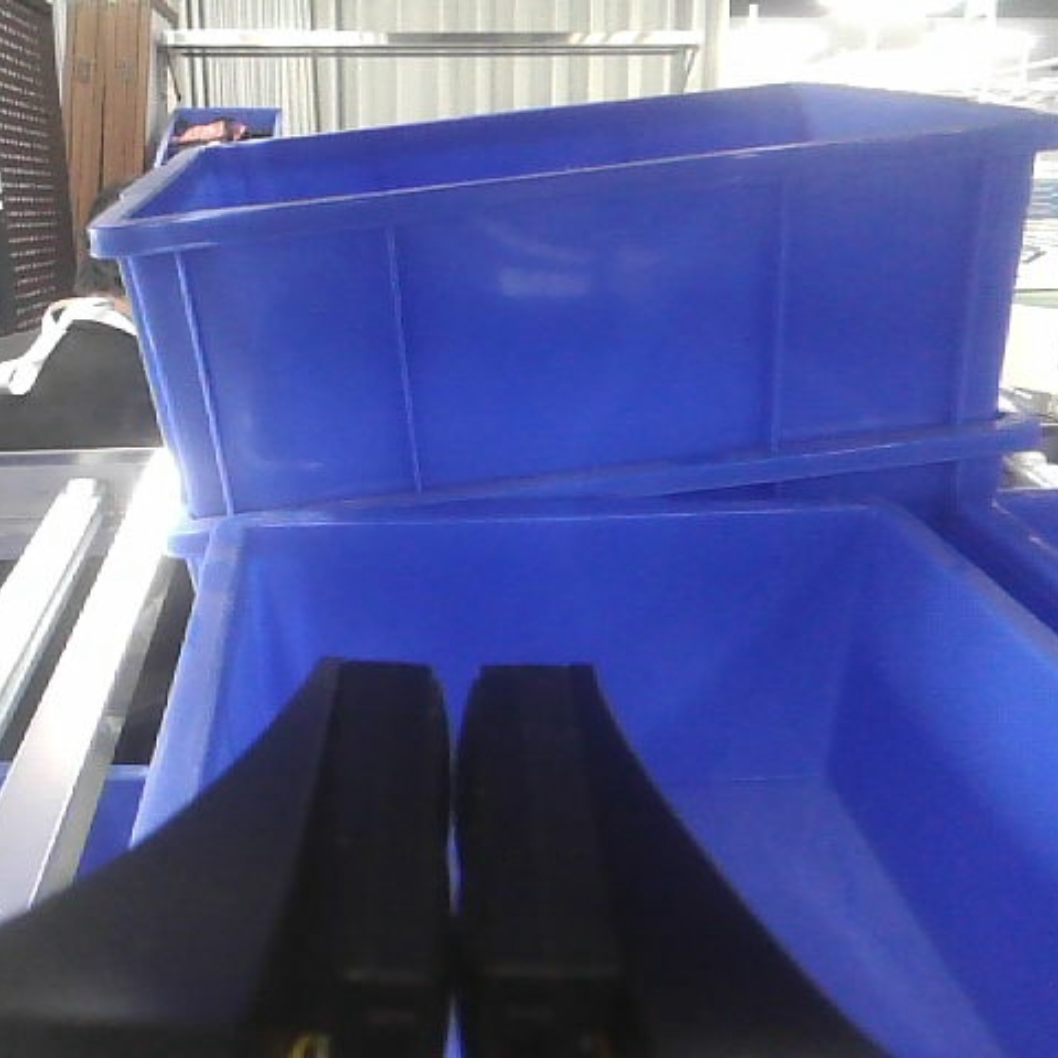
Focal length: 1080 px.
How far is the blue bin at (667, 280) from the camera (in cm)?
52.8
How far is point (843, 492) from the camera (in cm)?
57.9
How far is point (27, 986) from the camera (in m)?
0.064
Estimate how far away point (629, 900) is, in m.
0.081
